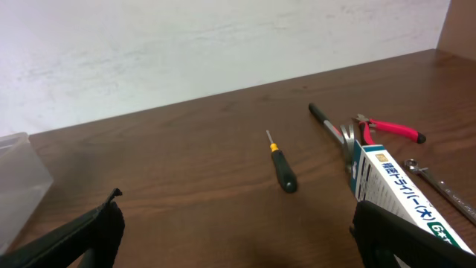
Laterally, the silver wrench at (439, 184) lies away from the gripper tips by 231 mm to the right.
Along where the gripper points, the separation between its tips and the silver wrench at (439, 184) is 154 mm.
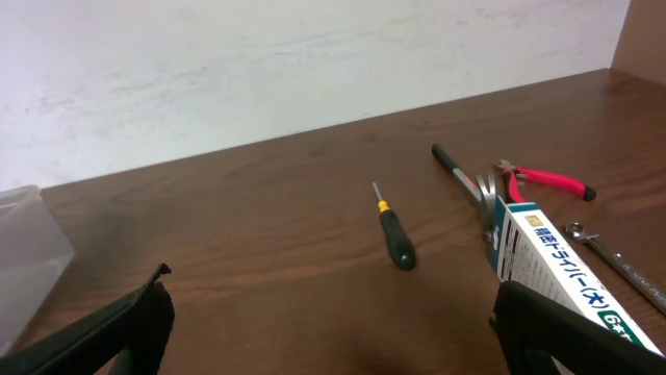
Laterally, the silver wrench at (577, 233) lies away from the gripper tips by 222 mm to the right.
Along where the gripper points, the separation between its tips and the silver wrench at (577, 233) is 187 mm.
